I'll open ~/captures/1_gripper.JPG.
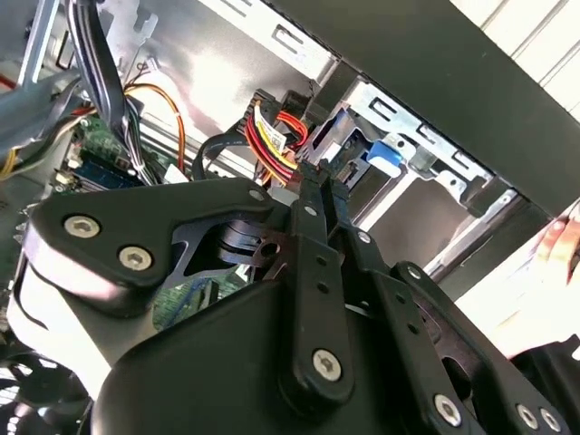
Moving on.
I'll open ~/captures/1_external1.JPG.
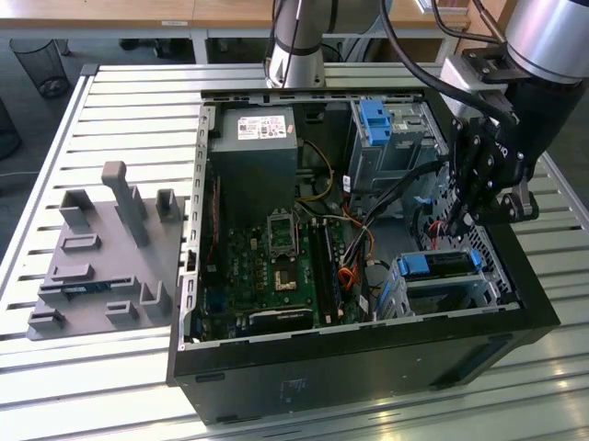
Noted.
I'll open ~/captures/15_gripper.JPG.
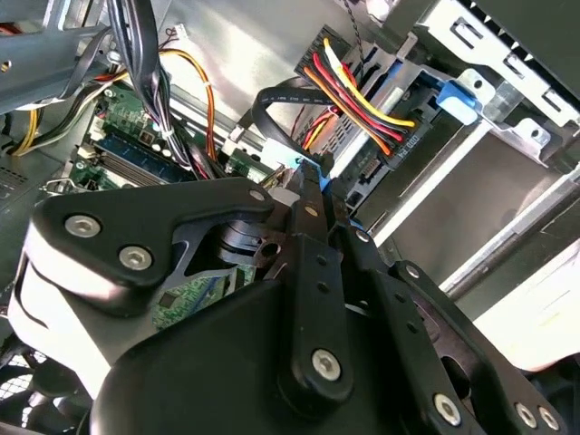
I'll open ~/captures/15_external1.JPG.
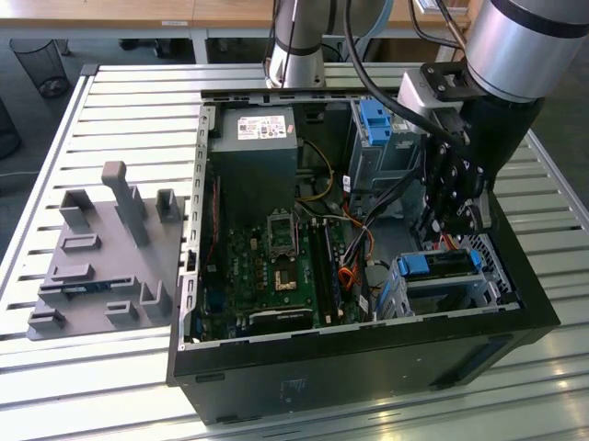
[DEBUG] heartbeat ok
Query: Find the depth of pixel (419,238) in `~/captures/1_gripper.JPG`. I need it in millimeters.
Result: 242
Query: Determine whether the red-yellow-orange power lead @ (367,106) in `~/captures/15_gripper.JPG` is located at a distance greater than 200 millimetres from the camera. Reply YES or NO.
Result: NO
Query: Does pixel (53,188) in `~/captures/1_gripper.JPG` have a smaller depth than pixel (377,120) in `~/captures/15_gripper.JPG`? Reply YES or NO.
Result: NO
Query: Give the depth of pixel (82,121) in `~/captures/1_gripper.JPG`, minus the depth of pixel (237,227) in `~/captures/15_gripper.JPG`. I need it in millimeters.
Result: 187
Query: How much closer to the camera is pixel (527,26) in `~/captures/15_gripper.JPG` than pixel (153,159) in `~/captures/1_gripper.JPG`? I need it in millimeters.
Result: 140
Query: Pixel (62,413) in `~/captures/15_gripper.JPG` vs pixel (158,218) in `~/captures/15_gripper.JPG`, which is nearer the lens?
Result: pixel (158,218) in `~/captures/15_gripper.JPG`
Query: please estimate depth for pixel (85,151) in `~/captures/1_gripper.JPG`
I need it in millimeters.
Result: 309
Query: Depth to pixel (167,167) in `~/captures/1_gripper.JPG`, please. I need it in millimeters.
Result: 319
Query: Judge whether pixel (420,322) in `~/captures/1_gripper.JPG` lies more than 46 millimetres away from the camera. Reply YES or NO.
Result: YES
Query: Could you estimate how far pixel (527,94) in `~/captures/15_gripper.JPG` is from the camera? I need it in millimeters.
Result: 134
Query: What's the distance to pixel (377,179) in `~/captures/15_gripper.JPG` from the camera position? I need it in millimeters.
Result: 169
